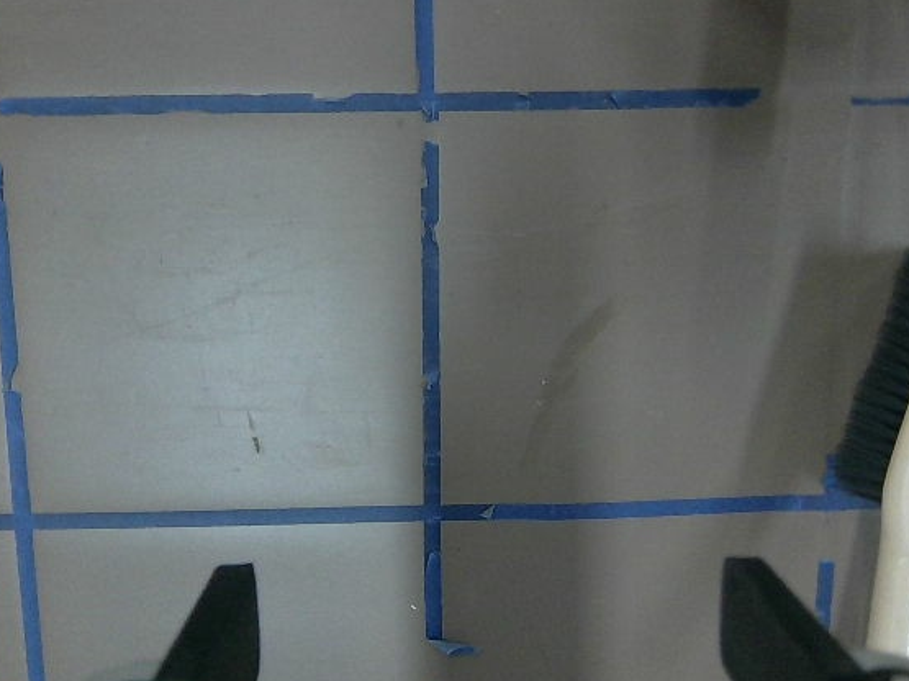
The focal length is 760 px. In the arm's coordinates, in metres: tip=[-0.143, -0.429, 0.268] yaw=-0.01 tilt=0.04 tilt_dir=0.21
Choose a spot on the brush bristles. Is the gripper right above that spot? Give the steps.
Brush bristles: at (888, 403)
Spot straight below the gripper: (433, 358)
Error right in the picture ~ 0.268 m
Error up in the picture ~ -0.035 m
Picture right, in the arm's axes = (cos(yaw), sin(yaw)) = (cos(-0.01), sin(-0.01)) = (1.000, -0.010)
Picture up, in the arm's axes = (-sin(yaw), cos(yaw)) = (0.010, 1.000)
Move = error right * picture right + error up * picture up = 0.268 * (1.000, -0.010) + (-0.035) * (0.010, 1.000) = (0.268, -0.038) m
Target = tip + move = (-0.143, -0.429) + (0.268, -0.038) = (0.125, -0.467) m
Length of the move = sqrt(0.268**2 + (-0.038)**2) = 0.271 m
Lined up (within 0.02 m)? 0.271 >= 0.02, so no
